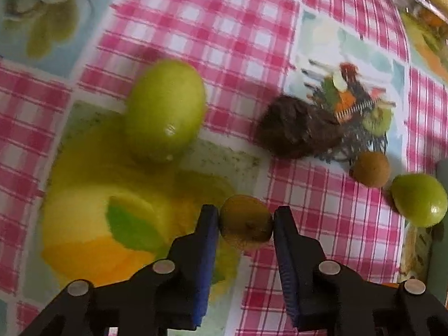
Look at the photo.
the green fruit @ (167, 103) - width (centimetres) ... 3.7
